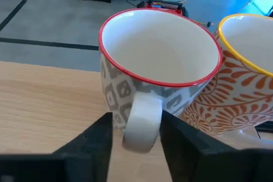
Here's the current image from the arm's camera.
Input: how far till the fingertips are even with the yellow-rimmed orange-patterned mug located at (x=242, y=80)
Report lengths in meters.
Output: 0.010 meters
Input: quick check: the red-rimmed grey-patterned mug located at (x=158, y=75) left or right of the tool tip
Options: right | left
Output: right
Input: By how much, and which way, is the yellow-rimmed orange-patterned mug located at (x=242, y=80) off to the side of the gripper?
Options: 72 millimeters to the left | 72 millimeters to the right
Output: 72 millimeters to the right
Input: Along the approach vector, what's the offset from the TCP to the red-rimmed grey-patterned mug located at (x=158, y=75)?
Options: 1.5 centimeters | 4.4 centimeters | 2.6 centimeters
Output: 4.4 centimeters
